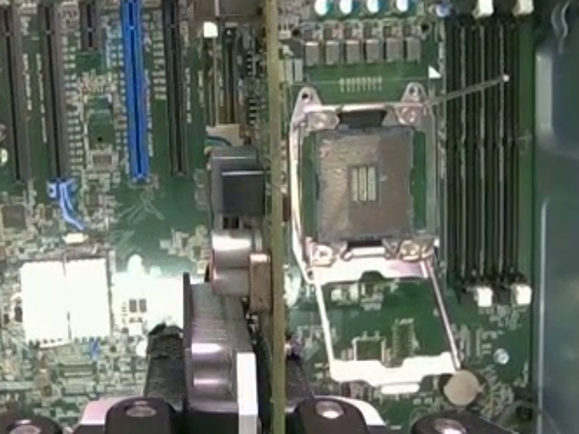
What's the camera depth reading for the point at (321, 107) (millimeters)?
About 354 mm.
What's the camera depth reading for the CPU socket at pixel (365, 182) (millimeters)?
About 367 mm.
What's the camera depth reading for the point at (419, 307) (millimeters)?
About 387 mm.
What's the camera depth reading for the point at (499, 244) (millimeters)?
About 385 mm.
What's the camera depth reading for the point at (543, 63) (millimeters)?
About 365 mm.
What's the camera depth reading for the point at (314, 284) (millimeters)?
About 371 mm.
